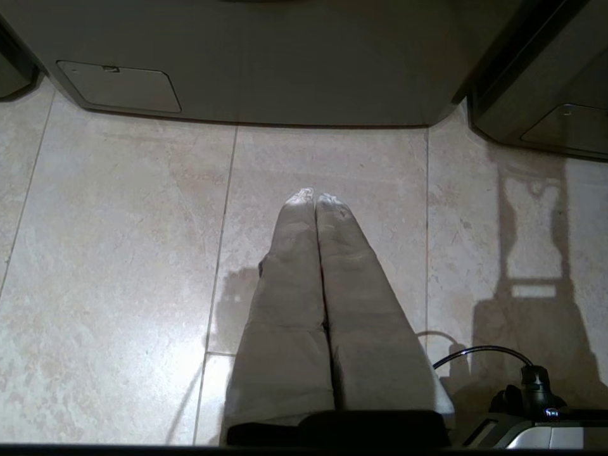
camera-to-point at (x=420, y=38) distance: 514 millimetres
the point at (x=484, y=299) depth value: 672 millimetres
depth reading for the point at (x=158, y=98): 635 millimetres
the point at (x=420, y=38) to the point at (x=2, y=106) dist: 686 millimetres
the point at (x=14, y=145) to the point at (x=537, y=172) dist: 887 millimetres
